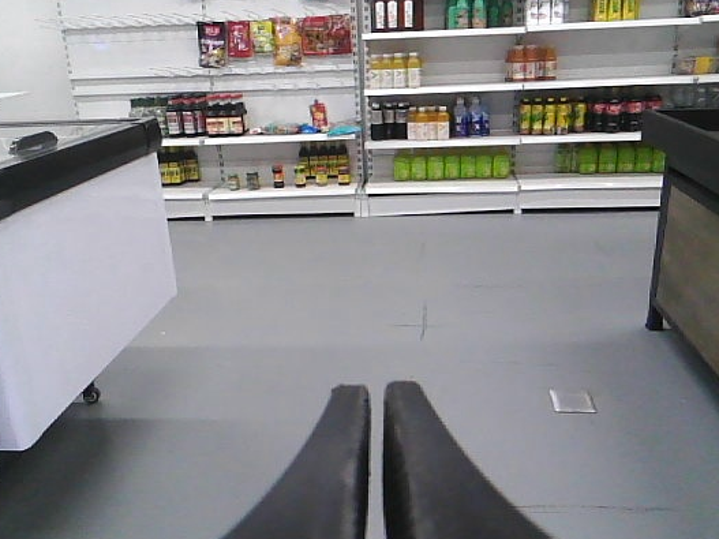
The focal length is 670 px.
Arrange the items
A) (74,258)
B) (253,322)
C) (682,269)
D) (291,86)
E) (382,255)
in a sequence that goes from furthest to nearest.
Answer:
1. (291,86)
2. (382,255)
3. (253,322)
4. (682,269)
5. (74,258)

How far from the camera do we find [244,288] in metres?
2.91

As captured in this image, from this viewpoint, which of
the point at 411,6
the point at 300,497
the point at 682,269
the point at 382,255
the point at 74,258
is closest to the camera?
the point at 300,497

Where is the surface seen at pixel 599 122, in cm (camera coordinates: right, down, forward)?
(134.3, -82.7, 377.0)

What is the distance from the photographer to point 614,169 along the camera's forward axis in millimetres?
3894

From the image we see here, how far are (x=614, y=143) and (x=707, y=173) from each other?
2.33m

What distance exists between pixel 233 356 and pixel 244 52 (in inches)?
92.24

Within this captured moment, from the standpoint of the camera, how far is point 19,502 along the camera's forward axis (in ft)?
5.33

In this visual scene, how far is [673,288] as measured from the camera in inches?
82.33

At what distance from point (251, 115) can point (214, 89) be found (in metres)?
0.27

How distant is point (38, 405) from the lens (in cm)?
130.0

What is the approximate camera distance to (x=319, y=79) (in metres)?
4.04

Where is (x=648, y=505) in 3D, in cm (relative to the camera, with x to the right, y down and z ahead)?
(64.2, 52.5, 150.5)

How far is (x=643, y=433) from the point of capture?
5.794 ft

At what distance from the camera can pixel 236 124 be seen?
12.731 feet

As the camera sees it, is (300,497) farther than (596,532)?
No

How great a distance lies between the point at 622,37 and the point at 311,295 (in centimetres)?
240.4

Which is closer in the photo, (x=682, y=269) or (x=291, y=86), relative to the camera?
(x=682, y=269)

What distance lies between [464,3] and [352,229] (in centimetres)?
133.7

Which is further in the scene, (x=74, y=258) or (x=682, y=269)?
(x=682, y=269)

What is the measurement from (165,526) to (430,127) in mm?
2774

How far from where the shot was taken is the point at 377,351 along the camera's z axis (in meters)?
2.28

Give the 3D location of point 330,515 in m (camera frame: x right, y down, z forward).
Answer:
(-0.003, 0.028, 0.077)
